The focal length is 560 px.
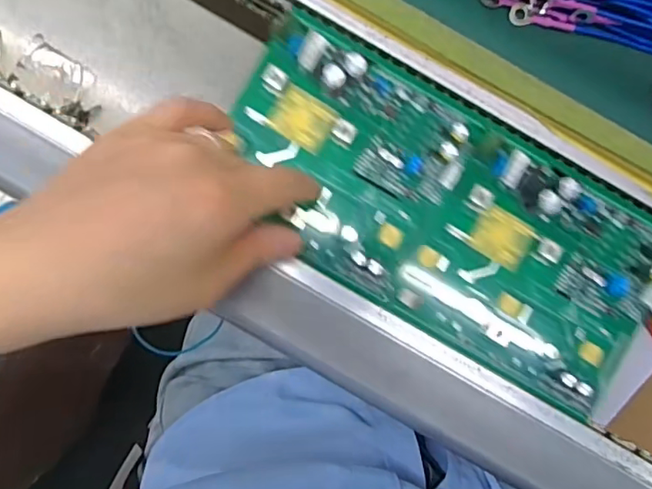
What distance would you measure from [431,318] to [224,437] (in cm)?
21.9

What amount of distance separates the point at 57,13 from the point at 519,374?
16.21 inches

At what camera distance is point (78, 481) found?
1.03 meters

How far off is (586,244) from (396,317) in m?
0.12

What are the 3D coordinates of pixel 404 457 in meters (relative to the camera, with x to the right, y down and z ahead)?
(0.058, 0.155, 0.413)

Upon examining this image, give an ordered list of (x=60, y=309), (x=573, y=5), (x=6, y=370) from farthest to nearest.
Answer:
(x=6, y=370), (x=573, y=5), (x=60, y=309)

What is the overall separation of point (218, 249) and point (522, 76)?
19.6 centimetres

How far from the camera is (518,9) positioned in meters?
0.31

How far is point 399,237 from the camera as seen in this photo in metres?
0.32

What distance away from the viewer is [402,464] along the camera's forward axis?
0.41 metres

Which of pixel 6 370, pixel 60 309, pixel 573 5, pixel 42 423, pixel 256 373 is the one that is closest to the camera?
pixel 60 309

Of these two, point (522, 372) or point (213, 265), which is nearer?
point (213, 265)

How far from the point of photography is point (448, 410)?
0.991 ft

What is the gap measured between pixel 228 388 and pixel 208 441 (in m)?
0.05

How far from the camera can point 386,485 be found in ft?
1.05

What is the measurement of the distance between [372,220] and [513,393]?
12.3cm

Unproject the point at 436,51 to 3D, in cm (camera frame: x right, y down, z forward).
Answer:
(6.2, -10.8, 31.0)

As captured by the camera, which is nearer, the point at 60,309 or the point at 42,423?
the point at 60,309

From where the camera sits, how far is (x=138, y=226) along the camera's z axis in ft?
0.69

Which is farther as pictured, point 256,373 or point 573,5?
point 256,373

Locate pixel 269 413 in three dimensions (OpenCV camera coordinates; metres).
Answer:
(-0.044, 0.133, 0.449)

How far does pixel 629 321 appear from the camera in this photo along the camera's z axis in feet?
1.02

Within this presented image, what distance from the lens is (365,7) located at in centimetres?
31.0
